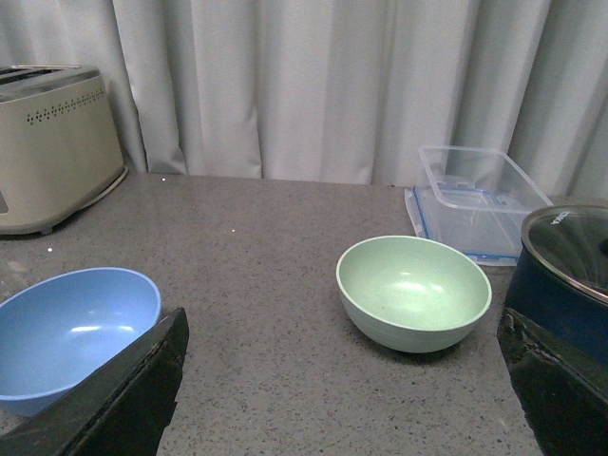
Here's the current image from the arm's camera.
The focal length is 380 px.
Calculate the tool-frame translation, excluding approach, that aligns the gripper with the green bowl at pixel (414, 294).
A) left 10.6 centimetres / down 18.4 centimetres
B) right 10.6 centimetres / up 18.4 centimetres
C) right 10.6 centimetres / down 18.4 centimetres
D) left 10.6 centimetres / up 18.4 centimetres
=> C
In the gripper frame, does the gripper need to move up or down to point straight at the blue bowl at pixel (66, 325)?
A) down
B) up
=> A
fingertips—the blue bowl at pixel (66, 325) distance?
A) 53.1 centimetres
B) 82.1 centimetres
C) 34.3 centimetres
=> C
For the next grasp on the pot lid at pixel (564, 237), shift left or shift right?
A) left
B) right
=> B
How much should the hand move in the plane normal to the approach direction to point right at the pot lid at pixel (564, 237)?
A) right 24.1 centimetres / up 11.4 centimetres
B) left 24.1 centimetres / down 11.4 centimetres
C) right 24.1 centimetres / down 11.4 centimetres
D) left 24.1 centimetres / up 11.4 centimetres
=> C
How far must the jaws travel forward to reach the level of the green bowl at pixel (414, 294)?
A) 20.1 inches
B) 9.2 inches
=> B
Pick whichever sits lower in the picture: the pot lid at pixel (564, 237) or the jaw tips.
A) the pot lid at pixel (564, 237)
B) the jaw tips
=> B
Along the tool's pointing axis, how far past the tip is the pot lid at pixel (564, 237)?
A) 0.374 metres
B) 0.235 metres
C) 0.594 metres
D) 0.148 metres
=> B
